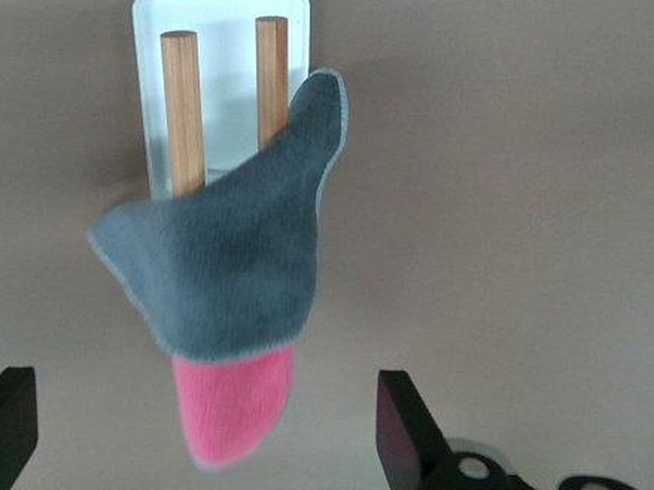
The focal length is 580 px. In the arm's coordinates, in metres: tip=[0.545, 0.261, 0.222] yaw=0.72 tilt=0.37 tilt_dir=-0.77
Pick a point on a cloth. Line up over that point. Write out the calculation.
Cloth: pixel (225, 261)
Where the gripper would land: (213, 207)
Error right in the image ~ 0.003 m
Error up in the image ~ -0.030 m
Image right, in the arm's axes = (cos(yaw), sin(yaw)) = (cos(0.72), sin(0.72)) = (0.752, 0.659)
Image up, in the arm's axes = (-sin(yaw), cos(yaw)) = (-0.659, 0.752)
Move = error right * image right + error up * image up = 0.003 * (0.752, 0.659) + (-0.030) * (-0.659, 0.752) = (0.022, -0.021) m
Goal = tip + move = (0.545, 0.261) + (0.022, -0.021) = (0.567, 0.240) m
Length of the move = sqrt(0.022**2 + (-0.021)**2) = 0.030 m
Lined up already (within 0.02 m)? 0.030 >= 0.02, so no
